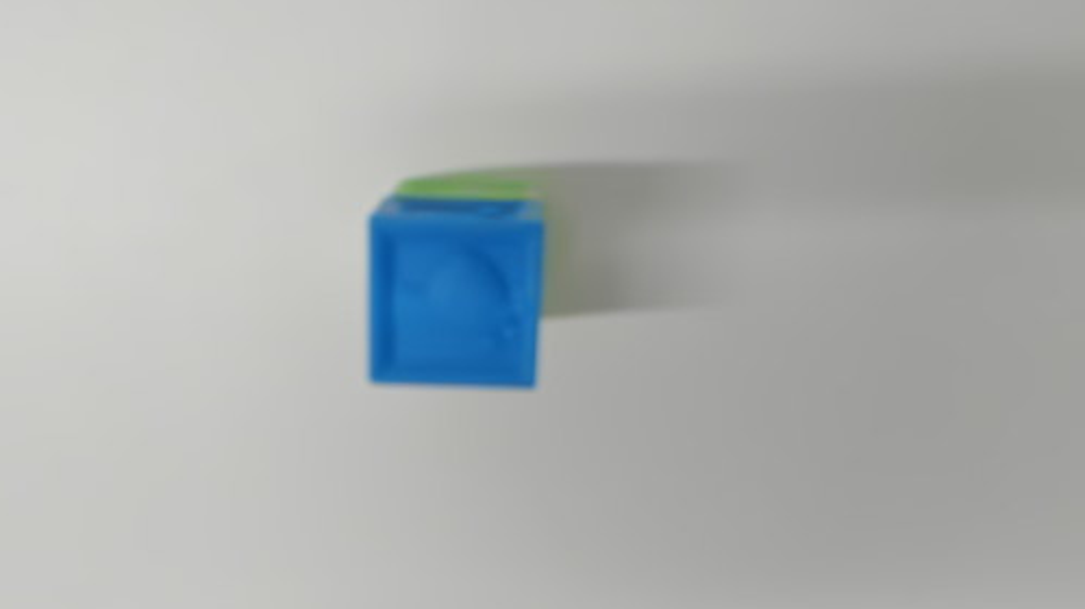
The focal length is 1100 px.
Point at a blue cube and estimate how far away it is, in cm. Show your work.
Location: (455, 264)
Endpoints: (373, 289), (542, 294)
Apparent span = √((542 − 373)² + (294 − 289)²) = 169 px
True span ≈ 5.2 cm
Depth = focal length × true span / apparent span = 1100 × 5.2 / 169 = 33.8 cm
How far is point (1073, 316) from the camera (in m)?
0.44
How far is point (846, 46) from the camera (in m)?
0.41
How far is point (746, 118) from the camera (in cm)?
42.0
